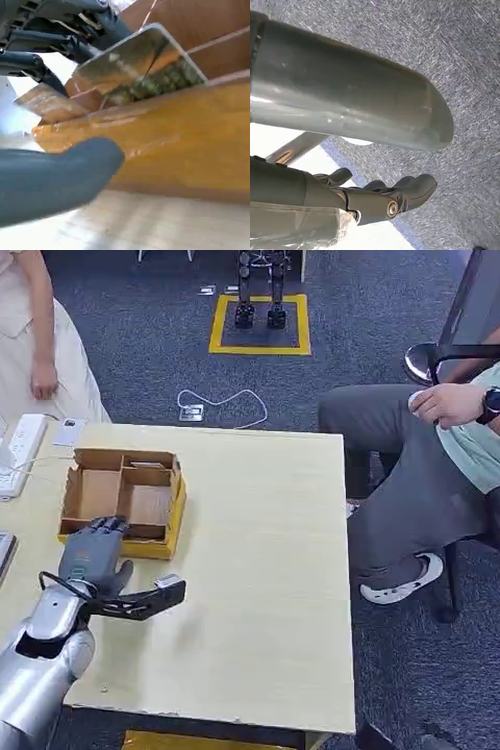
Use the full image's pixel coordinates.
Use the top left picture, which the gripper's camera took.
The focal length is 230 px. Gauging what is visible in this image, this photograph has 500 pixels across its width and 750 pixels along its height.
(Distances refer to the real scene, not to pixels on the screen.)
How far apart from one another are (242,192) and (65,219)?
135 mm

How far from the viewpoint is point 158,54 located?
9.5cm

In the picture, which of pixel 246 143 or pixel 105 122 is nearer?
pixel 246 143

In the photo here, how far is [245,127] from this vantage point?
3.89 inches

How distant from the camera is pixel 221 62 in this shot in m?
0.125

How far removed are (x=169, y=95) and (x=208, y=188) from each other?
0.198 feet

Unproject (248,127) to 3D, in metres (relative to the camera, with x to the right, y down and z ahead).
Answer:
(0.050, 0.001, 0.098)

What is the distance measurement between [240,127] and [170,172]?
53 millimetres

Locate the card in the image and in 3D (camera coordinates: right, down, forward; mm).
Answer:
(136, 63), at (5, -27, 102)

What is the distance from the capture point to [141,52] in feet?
0.314

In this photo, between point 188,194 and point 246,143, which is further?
point 188,194

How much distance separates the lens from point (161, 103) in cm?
11.4

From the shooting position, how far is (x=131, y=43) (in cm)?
9.3

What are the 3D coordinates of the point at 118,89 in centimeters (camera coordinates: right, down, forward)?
(-0.4, -1.9, 12.1)

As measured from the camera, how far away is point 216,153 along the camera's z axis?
0.114 m

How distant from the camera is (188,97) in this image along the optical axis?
104 millimetres

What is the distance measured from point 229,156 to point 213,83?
0.123ft
